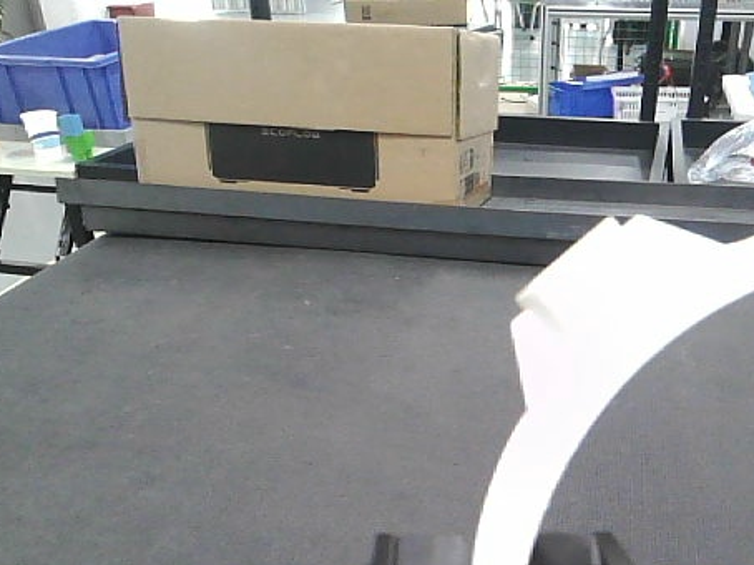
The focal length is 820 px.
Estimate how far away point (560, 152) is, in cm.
198.8
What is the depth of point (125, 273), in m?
1.10
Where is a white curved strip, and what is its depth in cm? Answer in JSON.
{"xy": [626, 331], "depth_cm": 11.5}
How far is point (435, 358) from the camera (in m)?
0.89
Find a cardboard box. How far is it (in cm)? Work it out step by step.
Position in the image: (311, 102)
Edge pixels: (128, 102), (497, 117)
Size in the image = √((497 - 128)² + (117 - 102)²) = 369 px
True size ≈ 51.0 cm
Depth = focal length · true size / size in the image = 820 · 51.0 / 369 = 113.3 cm
